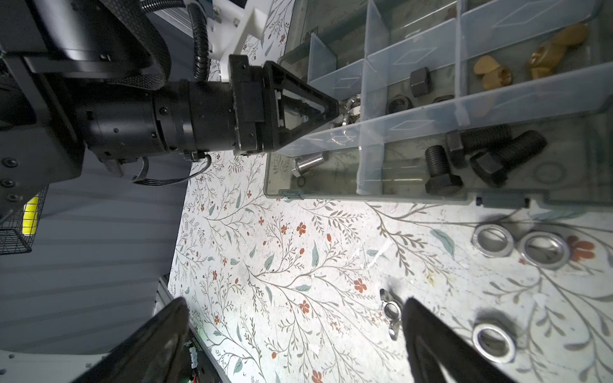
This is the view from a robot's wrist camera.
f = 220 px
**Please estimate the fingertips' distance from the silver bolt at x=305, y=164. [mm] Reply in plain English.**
Distance is 218 mm.

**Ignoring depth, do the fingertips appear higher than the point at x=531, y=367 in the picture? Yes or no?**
Yes.

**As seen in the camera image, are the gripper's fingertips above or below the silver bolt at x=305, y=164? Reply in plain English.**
In the camera image, the gripper's fingertips are below the silver bolt at x=305, y=164.

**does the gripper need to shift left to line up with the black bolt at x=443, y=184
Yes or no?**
No

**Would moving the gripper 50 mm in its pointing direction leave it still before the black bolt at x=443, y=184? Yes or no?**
Yes

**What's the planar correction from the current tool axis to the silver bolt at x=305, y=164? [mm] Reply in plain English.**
It's 17 mm right and 20 mm down in the gripper's frame.

